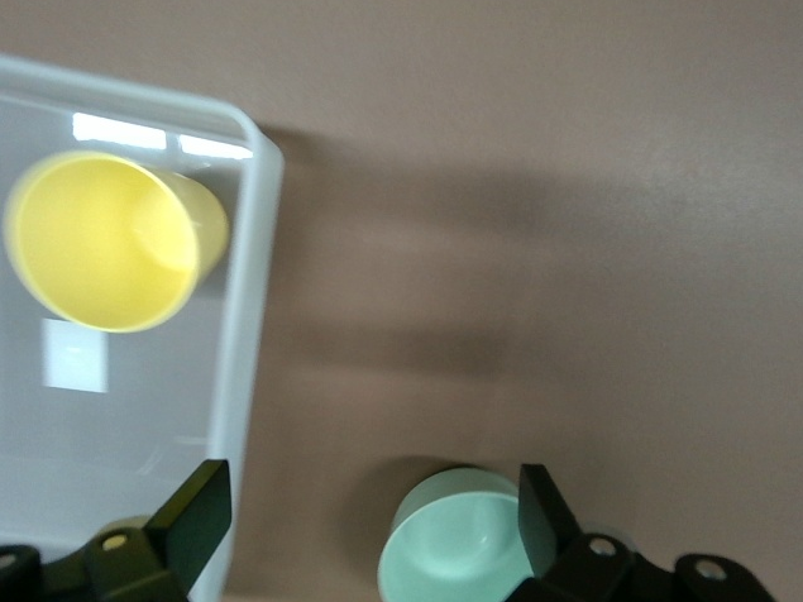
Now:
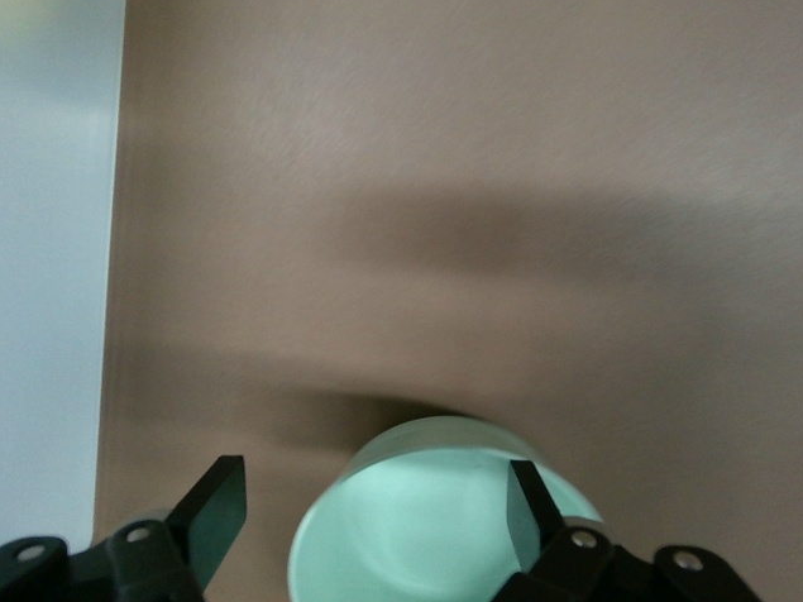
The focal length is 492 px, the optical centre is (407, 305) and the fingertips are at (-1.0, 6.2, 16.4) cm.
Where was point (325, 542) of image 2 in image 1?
[397, 555]
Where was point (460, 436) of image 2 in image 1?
[476, 483]
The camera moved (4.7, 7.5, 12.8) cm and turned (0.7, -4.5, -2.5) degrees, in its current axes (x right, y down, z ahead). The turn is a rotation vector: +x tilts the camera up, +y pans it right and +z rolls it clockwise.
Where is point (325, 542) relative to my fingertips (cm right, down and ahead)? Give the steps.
Same point in image 1: (397, 555)
Lens distortion: small
Without the rotation = (397, 555) rotated by (-0.7, 4.5, 2.5) degrees = (425, 563)
Shift in x = 425 - 325 = 100 px
Pixels from centre = 425 - 407 = 18 px
Depth = (focal length · move right - pixels from centre · move ahead) / shift = (492 · 4.7 - 18 · 12.8) / 100 = (2312.4 - 230.4) / 100 = 2082 / 100 = 20.8 cm
Right of the camera = (x - centre x) · depth / focal length = (325 - 407) · 20.8 / 492 = -3.5 cm
Down from the camera = (y - centre y) · depth / focal length = (542 - 305) · 20.8 / 492 = 10.0 cm
Offset = (right, down, depth) - fingertips = (-3.5, 10.0, 20.8) - (-1.0, 6.2, 16.4) = (-2.5, 3.8, 4.4) cm
Between the fingers? no
